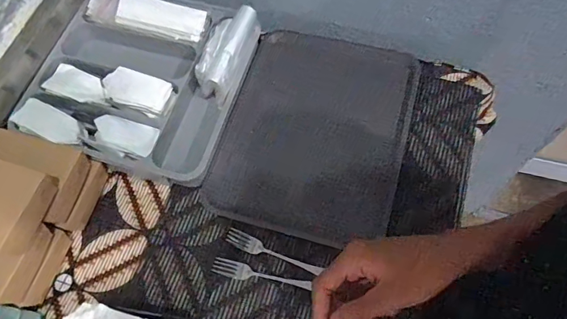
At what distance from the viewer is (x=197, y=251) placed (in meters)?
0.631

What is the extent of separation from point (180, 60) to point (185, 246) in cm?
33.8

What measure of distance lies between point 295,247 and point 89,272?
0.306 metres

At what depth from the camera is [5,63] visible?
2.322ft

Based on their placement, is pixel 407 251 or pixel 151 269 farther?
pixel 151 269

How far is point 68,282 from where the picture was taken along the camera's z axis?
631 millimetres

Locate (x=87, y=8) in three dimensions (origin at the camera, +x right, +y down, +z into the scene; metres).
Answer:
(-0.348, -0.268, 0.762)

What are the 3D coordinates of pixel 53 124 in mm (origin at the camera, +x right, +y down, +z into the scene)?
(-365, -56, 681)

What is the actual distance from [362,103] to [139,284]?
44.7 cm

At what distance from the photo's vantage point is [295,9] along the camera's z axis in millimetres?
822

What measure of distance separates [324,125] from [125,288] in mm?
389

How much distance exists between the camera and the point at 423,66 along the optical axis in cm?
73.6

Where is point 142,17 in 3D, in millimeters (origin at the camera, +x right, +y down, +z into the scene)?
(-244, -246, 743)

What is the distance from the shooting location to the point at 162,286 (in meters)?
0.616

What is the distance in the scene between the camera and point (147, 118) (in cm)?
71.1

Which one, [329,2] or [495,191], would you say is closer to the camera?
[329,2]

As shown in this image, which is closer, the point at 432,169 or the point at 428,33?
the point at 432,169

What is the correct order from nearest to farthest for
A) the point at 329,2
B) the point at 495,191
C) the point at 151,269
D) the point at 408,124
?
the point at 151,269 < the point at 408,124 < the point at 329,2 < the point at 495,191

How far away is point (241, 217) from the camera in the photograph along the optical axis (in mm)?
642

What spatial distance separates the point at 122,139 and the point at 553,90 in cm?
79.9

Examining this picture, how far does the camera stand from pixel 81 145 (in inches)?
26.51

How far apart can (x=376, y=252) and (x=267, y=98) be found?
1.286 ft

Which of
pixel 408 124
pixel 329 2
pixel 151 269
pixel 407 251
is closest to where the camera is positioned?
pixel 407 251
